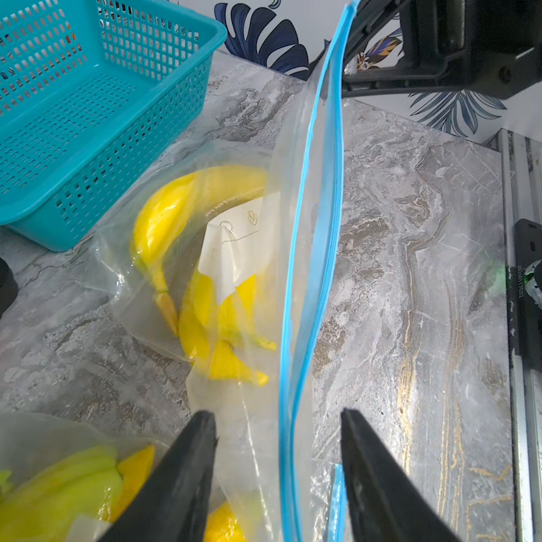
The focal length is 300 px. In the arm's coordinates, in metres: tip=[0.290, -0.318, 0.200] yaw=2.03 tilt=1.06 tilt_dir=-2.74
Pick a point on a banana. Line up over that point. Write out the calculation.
Banana: pixel (199, 194)
Where the gripper would land: (277, 430)
Error right in the picture ≈ -0.061 m
Error up in the picture ≈ 0.180 m
Picture right, in the arm's axes = (cos(yaw), sin(yaw)) = (cos(2.03), sin(2.03)) = (-0.443, 0.896)
Picture up, in the arm's axes = (-sin(yaw), cos(yaw)) = (-0.896, -0.443)
Move = error right × picture right + error up × picture up = -0.061 × (-0.443, 0.896) + 0.180 × (-0.896, -0.443) = (-0.134, -0.134) m
Target = tip + move = (0.290, -0.318) + (-0.134, -0.134) = (0.156, -0.452) m
Distance to move = √((-0.134)² + (-0.134)²) = 0.190 m
Already lined up (within 0.02 m)? 0.190 ≥ 0.02, so no
